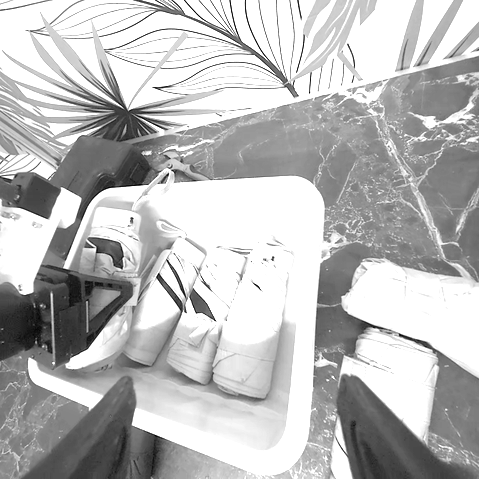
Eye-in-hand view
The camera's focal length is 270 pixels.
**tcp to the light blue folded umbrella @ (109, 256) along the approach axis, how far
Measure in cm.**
About 19 centimeters

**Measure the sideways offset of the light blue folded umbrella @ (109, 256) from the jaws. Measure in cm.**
14 centimeters to the left

